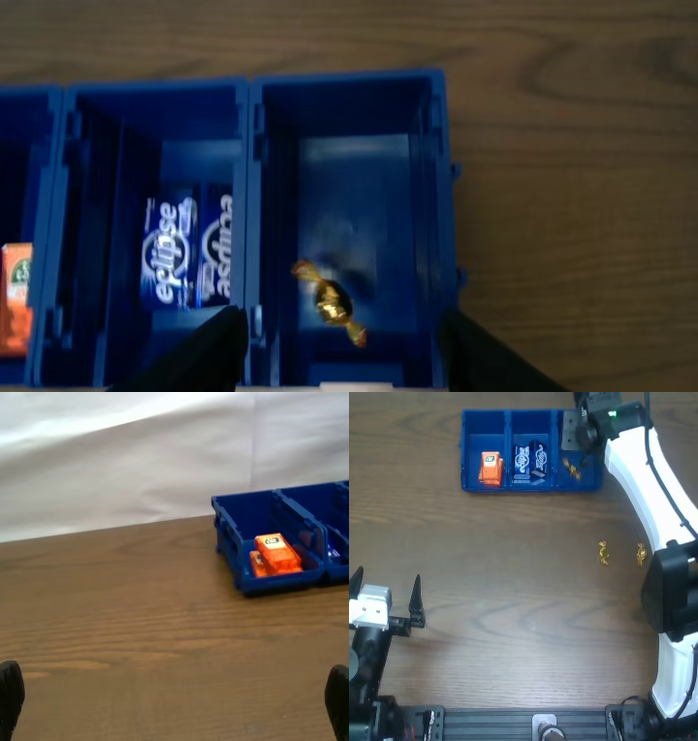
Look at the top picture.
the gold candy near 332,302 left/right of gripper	left
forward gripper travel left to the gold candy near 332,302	8 cm
